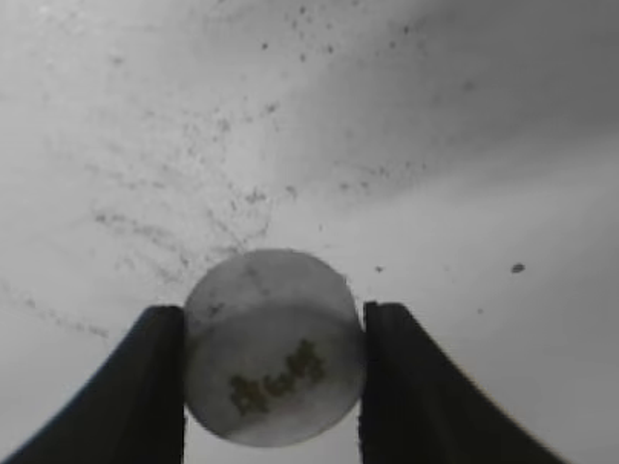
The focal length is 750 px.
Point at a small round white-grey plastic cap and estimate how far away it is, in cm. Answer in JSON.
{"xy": [276, 366], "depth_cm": 11.4}
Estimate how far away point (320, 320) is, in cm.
11.3
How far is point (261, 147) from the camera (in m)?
0.16
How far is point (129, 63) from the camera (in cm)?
15.3
